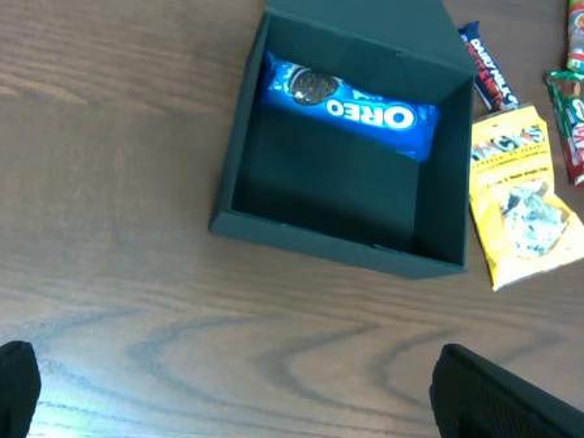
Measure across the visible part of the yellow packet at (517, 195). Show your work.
Physical size: about 16.3 cm
Opposite edges: (489, 116), (545, 271)
Size in the image = sqrt((545 - 489)^2 + (271 - 116)^2) = 165 px
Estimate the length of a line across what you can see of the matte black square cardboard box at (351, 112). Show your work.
Physical size: about 20.4 cm
Opposite edges: (242, 88), (469, 139)
Size in the image = sqrt((469 - 242)^2 + (139 - 88)^2) = 233 px
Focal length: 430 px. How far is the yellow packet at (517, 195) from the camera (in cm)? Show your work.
Depth = focal length * physical size / size in the image = 430 * 16.3 / 165 = 42.5 cm
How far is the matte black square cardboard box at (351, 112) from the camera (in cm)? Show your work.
Depth = focal length * physical size / size in the image = 430 * 20.4 / 233 = 37.6 cm
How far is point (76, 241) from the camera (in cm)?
36.1
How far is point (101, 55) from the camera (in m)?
0.404
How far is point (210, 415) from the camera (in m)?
0.347
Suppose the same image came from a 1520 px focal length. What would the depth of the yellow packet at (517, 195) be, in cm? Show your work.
Depth = focal length * physical size / size in the image = 1520 * 16.3 / 165 = 150.2 cm
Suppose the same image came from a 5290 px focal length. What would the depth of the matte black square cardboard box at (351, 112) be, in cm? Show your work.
Depth = focal length * physical size / size in the image = 5290 * 20.4 / 233 = 463.2 cm
